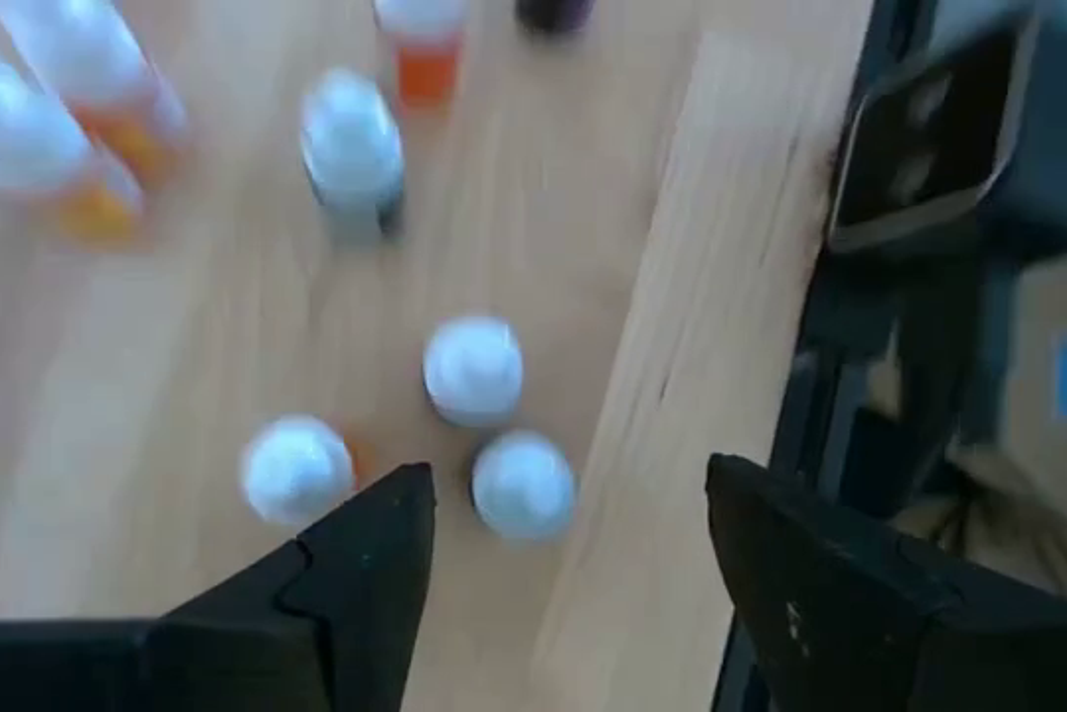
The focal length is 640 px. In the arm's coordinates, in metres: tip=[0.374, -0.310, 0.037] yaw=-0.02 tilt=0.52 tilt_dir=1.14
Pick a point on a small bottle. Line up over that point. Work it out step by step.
Small bottle: pixel (8, 125)
Where the gripper would land: (546, 472)
Error right in the image ≈ -0.090 m
Error up in the image ≈ 0.055 m
Image right, in the arm's axes = (cos(yaw), sin(yaw)) = (cos(-0.02), sin(-0.02)) = (1.000, -0.020)
Image up, in the arm's axes = (-sin(yaw), cos(yaw)) = (0.020, 1.000)
Move = error right * image right + error up * image up = -0.090 * (1.000, -0.020) + 0.055 * (0.020, 1.000) = (-0.089, 0.057) m
Target = tip + move = (0.374, -0.310) + (-0.089, 0.057) = (0.285, -0.253) m
Distance to move = sqrt((-0.089)^2 + 0.057^2) = 0.106 m
Lined up before the move (within 0.02 m)? 0.106 >= 0.02, so no
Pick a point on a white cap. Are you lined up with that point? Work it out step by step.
White cap: pixel (473, 358)
Where the gripper would land: (546, 472)
Error right in the image ≈ -0.017 m
Error up in the image ≈ 0.019 m
Image right, in the arm's axes = (cos(yaw), sin(yaw)) = (cos(-0.02), sin(-0.02)) = (1.000, -0.020)
Image up, in the arm's axes = (-sin(yaw), cos(yaw)) = (0.020, 1.000)
Move = error right * image right + error up * image up = -0.017 * (1.000, -0.020) + 0.019 * (0.020, 1.000) = (-0.017, 0.019) m
Target = tip + move = (0.374, -0.310) + (-0.017, 0.019) = (0.357, -0.291) m
Distance to move = sqrt((-0.017)^2 + 0.019^2) = 0.025 m
Lined up (within 0.02 m)? 0.025 >= 0.02, so no
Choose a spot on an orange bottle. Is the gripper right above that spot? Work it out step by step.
Orange bottle: pixel (433, 62)
Where the gripper would land: (546, 472)
Error right in the image ≈ -0.021 m
Error up in the image ≈ 0.087 m
Image right, in the arm's axes = (cos(yaw), sin(yaw)) = (cos(-0.02), sin(-0.02)) = (1.000, -0.020)
Image up, in the arm's axes = (-sin(yaw), cos(yaw)) = (0.020, 1.000)
Move = error right * image right + error up * image up = -0.021 * (1.000, -0.020) + 0.087 * (0.020, 1.000) = (-0.019, 0.087) m
Target = tip + move = (0.374, -0.310) + (-0.019, 0.087) = (0.355, -0.223) m
Distance to move = sqrt((-0.019)^2 + 0.087^2) = 0.089 m
Lined up (within 0.02 m)? 0.089 >= 0.02, so no
